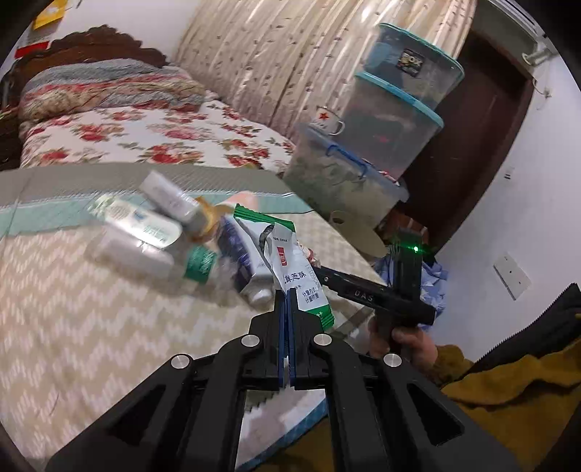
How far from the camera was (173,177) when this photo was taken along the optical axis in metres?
0.442

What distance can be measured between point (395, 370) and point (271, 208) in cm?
49.1

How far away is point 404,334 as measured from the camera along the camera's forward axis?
236 mm

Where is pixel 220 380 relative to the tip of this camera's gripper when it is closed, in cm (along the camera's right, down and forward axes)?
(-2.0, 0.8, -7.2)

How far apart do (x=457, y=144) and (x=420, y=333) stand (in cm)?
154.9

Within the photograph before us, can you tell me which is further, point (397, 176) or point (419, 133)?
point (397, 176)

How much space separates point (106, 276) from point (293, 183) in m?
0.749

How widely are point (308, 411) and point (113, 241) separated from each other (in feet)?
1.066

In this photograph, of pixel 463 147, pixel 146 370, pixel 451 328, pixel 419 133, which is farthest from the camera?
pixel 463 147

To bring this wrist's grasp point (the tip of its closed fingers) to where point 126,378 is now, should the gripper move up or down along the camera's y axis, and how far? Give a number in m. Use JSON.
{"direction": "down", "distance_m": 0.088}

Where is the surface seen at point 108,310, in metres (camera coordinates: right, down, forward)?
(-0.187, 0.069, 0.175)

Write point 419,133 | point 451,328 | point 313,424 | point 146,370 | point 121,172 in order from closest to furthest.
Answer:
point 146,370 → point 313,424 → point 121,172 → point 419,133 → point 451,328

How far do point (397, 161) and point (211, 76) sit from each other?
5.643ft

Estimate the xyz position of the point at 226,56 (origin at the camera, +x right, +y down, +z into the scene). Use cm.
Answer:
(-47.7, -155.1, 130.9)

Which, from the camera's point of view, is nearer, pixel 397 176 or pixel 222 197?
pixel 222 197

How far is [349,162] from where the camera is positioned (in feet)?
2.240

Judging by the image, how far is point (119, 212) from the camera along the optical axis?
0.200 m

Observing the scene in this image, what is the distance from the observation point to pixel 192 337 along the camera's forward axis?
8.29 inches

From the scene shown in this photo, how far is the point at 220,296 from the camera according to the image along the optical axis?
0.890 feet

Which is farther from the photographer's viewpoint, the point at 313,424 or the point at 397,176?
the point at 397,176

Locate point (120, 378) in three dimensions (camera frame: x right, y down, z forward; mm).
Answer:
(-151, 123, 134)

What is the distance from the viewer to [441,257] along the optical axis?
1.171 meters

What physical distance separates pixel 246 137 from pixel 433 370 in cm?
132.8

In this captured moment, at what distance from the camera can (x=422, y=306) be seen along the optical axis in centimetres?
21.9

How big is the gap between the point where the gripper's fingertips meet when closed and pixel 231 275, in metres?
0.188

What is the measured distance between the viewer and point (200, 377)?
65 mm

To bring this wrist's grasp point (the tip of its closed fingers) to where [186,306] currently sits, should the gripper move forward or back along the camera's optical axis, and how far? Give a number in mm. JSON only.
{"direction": "forward", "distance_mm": 105}
